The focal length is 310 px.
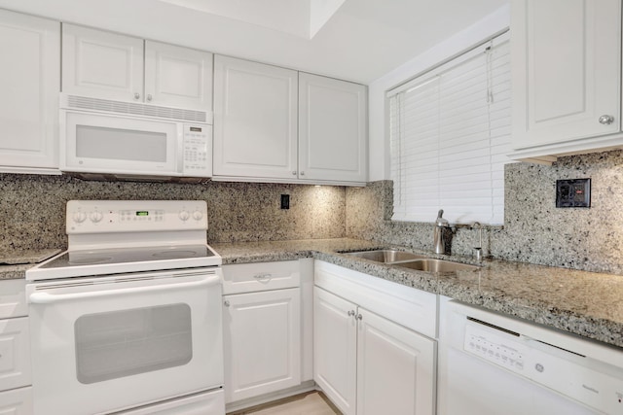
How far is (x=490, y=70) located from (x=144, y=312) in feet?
6.73

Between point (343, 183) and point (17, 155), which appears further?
point (343, 183)

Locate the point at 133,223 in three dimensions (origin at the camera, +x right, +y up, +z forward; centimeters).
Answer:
(-106, -9, 184)

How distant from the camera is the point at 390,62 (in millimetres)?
1991

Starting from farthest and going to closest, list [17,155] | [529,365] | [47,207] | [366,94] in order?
[366,94] → [47,207] → [17,155] → [529,365]

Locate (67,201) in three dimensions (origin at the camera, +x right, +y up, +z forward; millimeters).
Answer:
(-1446, 35, 1832)

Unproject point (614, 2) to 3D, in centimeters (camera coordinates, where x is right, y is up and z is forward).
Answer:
(89, 60, 91)

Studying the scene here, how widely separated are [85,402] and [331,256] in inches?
50.6

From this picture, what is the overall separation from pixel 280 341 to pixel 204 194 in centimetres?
110

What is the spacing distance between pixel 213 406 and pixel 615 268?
1.85 metres

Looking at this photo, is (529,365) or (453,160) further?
(453,160)

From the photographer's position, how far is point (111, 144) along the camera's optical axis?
63.8 inches

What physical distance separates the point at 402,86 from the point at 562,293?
1625mm

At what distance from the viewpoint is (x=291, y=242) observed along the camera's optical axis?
230 centimetres

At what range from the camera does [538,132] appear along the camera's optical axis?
42.9 inches

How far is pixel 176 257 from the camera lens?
1587 millimetres

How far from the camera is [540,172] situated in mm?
1331

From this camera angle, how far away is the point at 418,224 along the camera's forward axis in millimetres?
1950

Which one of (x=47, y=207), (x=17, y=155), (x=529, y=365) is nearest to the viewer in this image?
(x=529, y=365)

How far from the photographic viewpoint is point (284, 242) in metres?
2.29

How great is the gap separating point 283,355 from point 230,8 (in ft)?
6.18

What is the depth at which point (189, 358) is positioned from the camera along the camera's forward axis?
152cm

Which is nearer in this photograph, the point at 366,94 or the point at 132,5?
the point at 132,5
